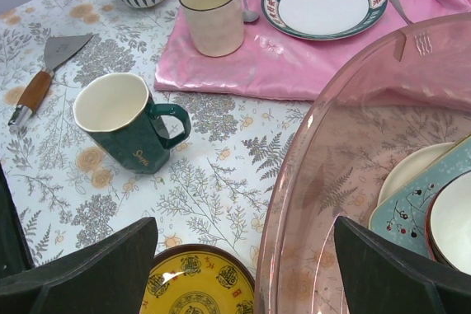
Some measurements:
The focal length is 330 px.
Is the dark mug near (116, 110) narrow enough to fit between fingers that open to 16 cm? yes
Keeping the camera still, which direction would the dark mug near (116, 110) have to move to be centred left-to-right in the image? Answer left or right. right
